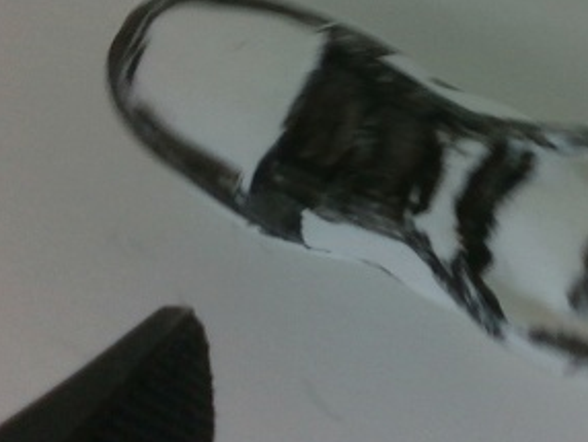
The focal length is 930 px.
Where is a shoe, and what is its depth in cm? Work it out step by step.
Position in the image: (381, 167)
Edge pixels: (397, 277), (481, 98)
Span in the image = √((481 - 397)² + (277 - 98)²) = 198 px
True span ≈ 4.3 cm
Distance = focal length × true span / span in the image = 930 × 4.3 / 198 = 20.2 cm
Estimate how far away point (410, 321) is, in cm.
24.4
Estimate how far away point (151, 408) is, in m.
0.096
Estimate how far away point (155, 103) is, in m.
0.212
